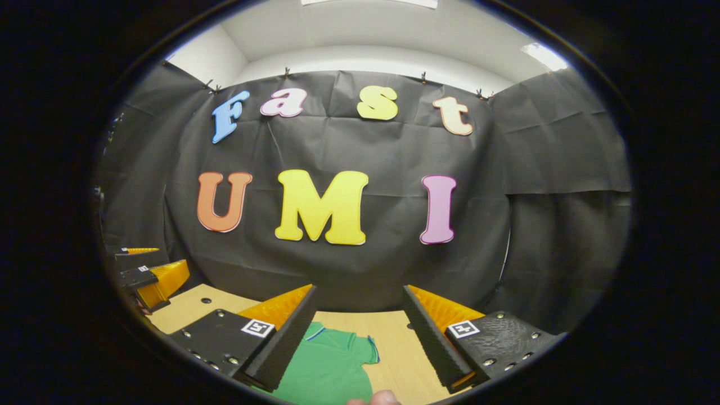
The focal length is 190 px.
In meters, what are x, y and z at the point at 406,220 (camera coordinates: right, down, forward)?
(0.176, 0.056, 0.673)

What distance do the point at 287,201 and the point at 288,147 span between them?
0.857ft

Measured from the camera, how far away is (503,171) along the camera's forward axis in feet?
2.39

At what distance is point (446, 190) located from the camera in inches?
27.29

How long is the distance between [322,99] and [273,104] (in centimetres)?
25.5

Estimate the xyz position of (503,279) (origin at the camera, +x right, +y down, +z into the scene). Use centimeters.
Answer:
(72.6, 41.6, 63.1)

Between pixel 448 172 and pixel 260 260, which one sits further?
pixel 448 172

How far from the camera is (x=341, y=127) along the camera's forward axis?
0.72m

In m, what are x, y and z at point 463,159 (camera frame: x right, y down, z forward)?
(0.482, -0.256, 0.717)

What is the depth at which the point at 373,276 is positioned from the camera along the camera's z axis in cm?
65.3

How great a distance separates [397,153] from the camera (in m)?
0.72

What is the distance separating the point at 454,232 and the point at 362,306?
1.710ft

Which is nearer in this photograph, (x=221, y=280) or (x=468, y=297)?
(x=221, y=280)

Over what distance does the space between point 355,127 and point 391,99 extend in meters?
0.31

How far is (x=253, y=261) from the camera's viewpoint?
621mm

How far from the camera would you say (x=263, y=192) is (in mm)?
658

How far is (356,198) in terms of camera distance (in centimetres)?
67.9

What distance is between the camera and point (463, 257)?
67.5cm

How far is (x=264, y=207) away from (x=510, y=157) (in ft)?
3.99

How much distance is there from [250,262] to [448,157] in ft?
3.30
